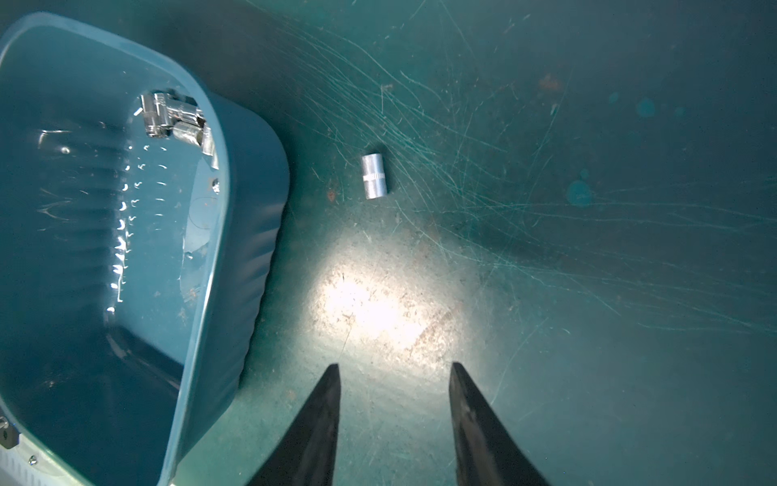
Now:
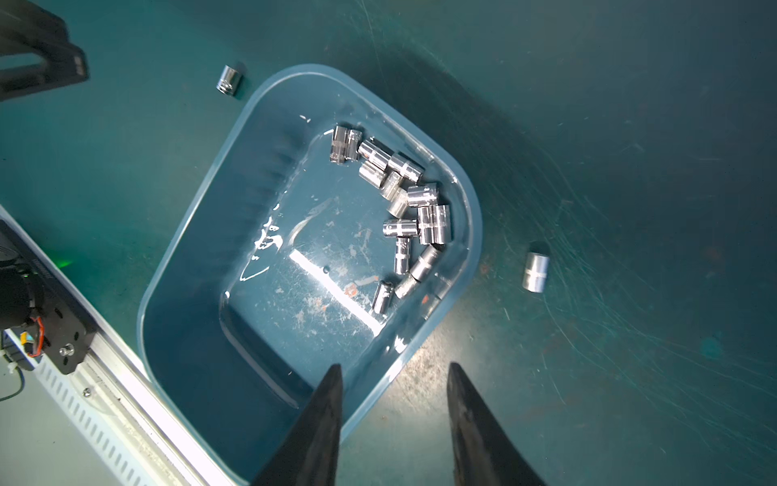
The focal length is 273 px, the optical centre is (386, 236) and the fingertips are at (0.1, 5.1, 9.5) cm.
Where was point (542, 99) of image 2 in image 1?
out of view
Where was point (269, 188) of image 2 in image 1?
[103, 188]
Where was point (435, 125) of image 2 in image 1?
[242, 59]
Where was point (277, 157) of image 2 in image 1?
[94, 150]
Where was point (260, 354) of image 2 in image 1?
[162, 367]
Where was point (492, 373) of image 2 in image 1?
[373, 305]
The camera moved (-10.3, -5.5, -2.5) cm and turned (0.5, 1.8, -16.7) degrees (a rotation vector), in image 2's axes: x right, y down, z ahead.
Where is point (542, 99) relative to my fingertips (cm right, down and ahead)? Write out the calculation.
Match in image 1: out of view, so can't triangulate
Depth ≈ 18.4 cm
Right of the camera ≈ 10.5 cm
Down from the camera ≈ -8.6 cm
From the fingertips = (right, down, depth) − fingertips = (10.5, -8.6, 18.4) − (0.1, 5.1, 9.5) = (10.4, -13.7, 8.9) cm
Would closing now pinch that exact spot? no
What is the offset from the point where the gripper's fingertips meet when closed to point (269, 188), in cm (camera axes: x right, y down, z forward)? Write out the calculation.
Match in image 1: (103, 188)
Lens distortion: small
With the camera's turn undone = (103, 188) rotated by (-0.5, -1.8, 16.7) degrees = (112, 106)
Disparity in x = 112 − 269 = -157 px
Pixels from centre = 112 − 386 = -274 px
Depth = (focal length × move right − pixels from centre × move ahead) ÷ disparity = (273 × (-10.3) − (-274) × (-2.5)) ÷ (-157) = (-2811.9 − 685) ÷ (-157) = -3496.9 ÷ (-157) = 22.3 cm
Right of the camera ≈ -9.6 cm
Down from the camera ≈ -3.6 cm
From the fingertips = (right, down, depth) − fingertips = (-9.6, -3.6, 22.3) − (0.1, 5.1, 9.5) = (-9.7, -8.7, 12.8) cm
Would closing now pinch that exact spot? no
